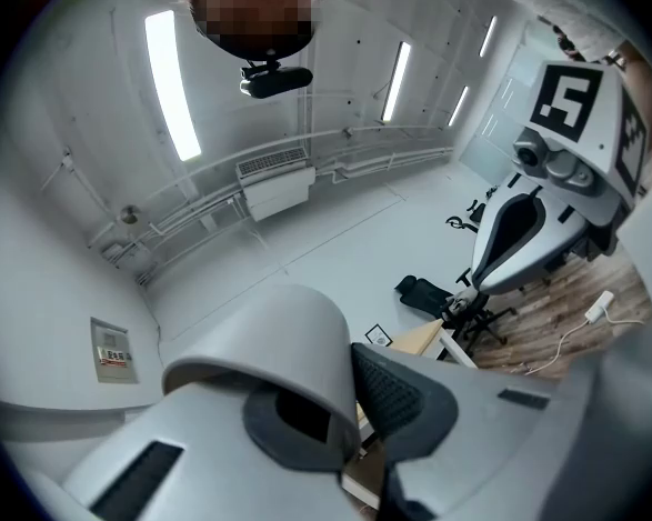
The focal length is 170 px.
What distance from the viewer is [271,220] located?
7.412ft

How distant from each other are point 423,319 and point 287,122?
2918mm

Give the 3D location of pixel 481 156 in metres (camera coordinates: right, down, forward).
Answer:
(4.213, -2.950, 3.089)

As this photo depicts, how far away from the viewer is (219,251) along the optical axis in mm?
1931

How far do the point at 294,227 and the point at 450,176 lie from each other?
171.36 inches

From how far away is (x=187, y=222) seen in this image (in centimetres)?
160.6

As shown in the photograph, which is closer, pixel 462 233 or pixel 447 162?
pixel 462 233

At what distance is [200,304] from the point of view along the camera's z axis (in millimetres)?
1598

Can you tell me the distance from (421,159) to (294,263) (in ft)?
11.746

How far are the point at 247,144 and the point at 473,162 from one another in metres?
5.615

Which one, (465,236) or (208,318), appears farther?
(465,236)

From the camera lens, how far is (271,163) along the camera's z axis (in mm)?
1617

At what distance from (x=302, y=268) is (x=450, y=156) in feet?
18.332

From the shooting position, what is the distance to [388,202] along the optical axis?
2631mm

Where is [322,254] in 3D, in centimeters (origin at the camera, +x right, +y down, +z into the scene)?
(-4.1, -6.8, 202.7)

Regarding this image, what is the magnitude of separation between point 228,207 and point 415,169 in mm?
3999

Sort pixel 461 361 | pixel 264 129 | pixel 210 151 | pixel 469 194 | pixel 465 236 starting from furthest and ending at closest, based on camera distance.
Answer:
pixel 469 194
pixel 465 236
pixel 264 129
pixel 210 151
pixel 461 361

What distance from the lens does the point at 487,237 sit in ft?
0.418

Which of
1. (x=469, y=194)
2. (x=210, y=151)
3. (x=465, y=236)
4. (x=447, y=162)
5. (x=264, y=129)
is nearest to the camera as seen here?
(x=210, y=151)

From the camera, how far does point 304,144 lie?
2.136 m

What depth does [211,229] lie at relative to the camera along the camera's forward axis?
1.963 m

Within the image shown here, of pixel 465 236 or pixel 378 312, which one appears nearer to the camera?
pixel 378 312

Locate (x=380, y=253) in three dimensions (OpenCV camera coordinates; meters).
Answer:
(0.699, -0.088, 2.085)
